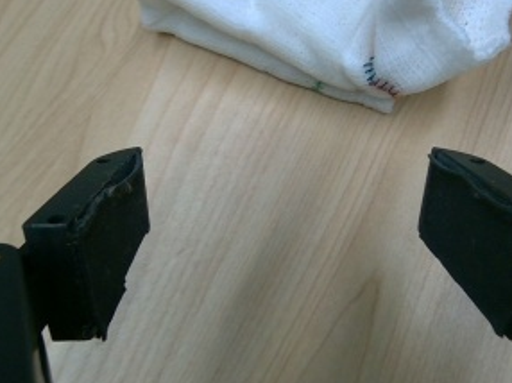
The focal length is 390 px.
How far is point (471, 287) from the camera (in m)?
0.085
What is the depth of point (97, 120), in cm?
17.0
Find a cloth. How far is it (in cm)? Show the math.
Position in the image: (326, 22)
Edges: (185, 40), (509, 40)
Span in pixels = 509 - 185 = 324 px
Actual span ≈ 12.4 cm
Depth = focal length * actual span / span in pixels = 390 * 12.4 / 324 = 14.9 cm
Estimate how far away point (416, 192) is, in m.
0.137
